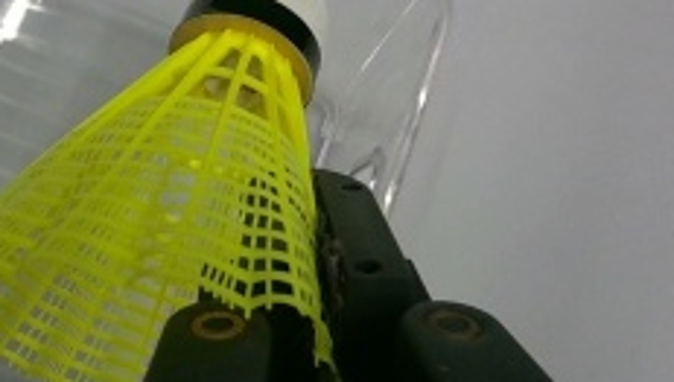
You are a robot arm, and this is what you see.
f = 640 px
The surface at (x=339, y=205) and the surface at (x=497, y=7) differ in depth, and the closer of them is the surface at (x=339, y=205).
Looking at the surface at (x=555, y=24) and the surface at (x=339, y=281), what sits nearer the lens is the surface at (x=339, y=281).
The depth of the surface at (x=520, y=123) is 0.224 m.
The z-distance from the camera to the surface at (x=462, y=298) is 0.209 m.
The distance between the camera and the surface at (x=625, y=167) comes out to 0.233 m.
